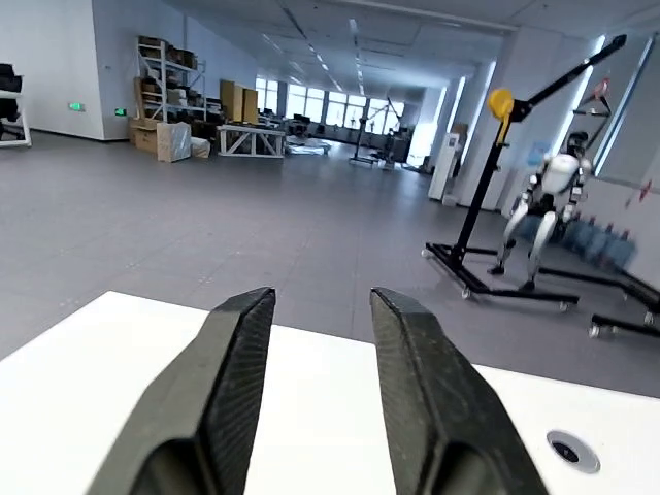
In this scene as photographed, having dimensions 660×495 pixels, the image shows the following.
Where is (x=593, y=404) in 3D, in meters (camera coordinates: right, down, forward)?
(0.392, 0.199, 0.464)

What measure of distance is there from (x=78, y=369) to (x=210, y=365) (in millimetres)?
440

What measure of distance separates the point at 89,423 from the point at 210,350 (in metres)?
0.372

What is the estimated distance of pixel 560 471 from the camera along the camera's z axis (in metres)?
0.357

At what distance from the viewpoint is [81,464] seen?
0.944ft

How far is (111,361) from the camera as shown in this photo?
40.2 centimetres

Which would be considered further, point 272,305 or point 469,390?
point 272,305

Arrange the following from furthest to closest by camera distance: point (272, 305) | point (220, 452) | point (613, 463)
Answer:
point (613, 463)
point (272, 305)
point (220, 452)

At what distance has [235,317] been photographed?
0.248 ft

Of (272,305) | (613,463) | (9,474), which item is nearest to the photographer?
(272,305)

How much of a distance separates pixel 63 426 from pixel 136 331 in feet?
0.513

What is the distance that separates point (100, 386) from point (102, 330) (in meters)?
0.109

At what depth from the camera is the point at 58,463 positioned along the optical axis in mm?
285

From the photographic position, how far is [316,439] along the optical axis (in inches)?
13.75

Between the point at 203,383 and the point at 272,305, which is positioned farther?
the point at 272,305

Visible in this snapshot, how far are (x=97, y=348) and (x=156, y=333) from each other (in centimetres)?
7.0

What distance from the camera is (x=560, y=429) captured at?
1.356 ft

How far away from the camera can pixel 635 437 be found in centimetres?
41.4

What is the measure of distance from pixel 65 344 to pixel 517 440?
0.529 metres

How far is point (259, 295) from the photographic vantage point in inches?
3.44

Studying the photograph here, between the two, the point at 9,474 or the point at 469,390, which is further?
the point at 9,474

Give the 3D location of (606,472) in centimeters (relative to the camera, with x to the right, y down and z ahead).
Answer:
(32.5, 23.8, 36.1)

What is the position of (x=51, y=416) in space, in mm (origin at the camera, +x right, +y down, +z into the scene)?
(-292, 152, 325)
